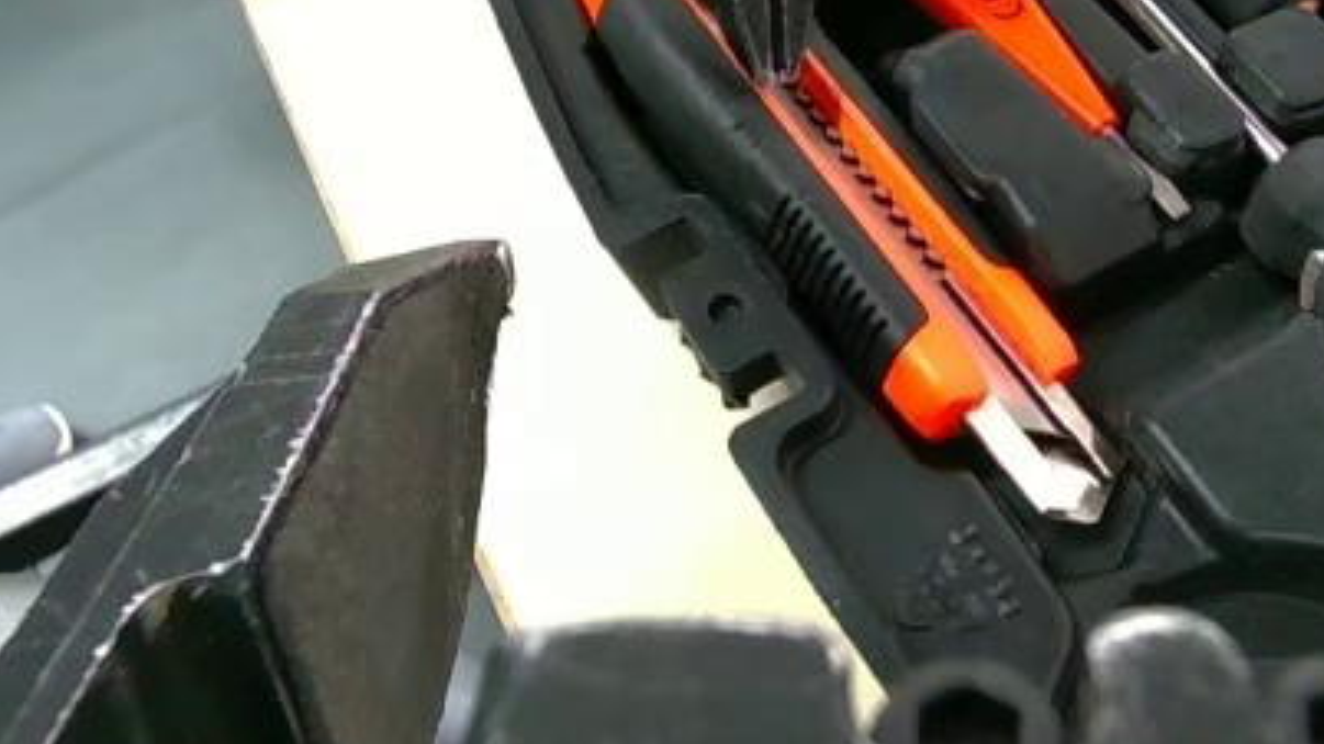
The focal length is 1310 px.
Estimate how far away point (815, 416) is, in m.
0.178
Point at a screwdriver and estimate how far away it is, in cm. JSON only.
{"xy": [953, 337], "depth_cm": 18.0}
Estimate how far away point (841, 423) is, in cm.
18.2
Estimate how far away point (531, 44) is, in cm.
21.9
